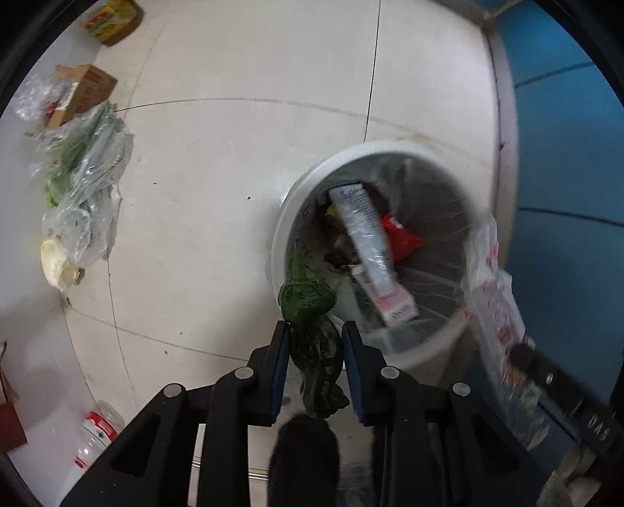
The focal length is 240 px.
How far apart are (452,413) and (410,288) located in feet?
0.94

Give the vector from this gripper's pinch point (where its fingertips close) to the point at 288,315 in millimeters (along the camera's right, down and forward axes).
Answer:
(-12, -9, -13)

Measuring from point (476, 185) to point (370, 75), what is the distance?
360 mm

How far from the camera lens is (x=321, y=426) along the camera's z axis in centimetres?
55.2

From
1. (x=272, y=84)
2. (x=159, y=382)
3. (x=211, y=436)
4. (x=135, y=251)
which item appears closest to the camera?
(x=211, y=436)

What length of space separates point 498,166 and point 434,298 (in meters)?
0.45

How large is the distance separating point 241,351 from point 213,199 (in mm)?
346

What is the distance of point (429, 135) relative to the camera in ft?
1.44

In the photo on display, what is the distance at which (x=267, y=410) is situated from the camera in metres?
0.07

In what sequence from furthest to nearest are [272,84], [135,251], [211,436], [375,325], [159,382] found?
[159,382]
[135,251]
[272,84]
[375,325]
[211,436]

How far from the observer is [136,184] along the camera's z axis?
0.41 meters

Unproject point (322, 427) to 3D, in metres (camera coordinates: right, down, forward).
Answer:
(0.025, 0.452, 0.552)

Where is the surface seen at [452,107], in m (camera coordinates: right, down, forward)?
(0.341, -0.385, 0.418)

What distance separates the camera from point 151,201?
16.72 inches

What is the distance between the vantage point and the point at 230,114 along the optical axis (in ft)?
1.31

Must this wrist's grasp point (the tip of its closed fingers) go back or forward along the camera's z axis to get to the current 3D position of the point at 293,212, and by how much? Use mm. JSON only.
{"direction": "forward", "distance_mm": 81}

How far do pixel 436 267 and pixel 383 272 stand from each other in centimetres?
8.5

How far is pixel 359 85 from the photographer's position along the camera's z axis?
404mm

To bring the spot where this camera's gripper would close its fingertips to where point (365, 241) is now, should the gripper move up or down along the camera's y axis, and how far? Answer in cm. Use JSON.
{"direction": "up", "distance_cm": 6.3}

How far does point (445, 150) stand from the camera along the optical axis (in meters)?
0.45

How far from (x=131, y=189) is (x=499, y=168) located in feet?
2.93

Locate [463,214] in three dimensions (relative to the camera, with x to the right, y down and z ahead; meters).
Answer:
(0.177, -0.058, 0.239)

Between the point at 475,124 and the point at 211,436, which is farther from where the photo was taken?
the point at 475,124

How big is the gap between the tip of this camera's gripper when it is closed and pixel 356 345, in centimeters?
3.3

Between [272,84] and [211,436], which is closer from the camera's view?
[211,436]

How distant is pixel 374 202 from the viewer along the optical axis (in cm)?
31.4

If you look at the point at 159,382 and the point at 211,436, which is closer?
the point at 211,436
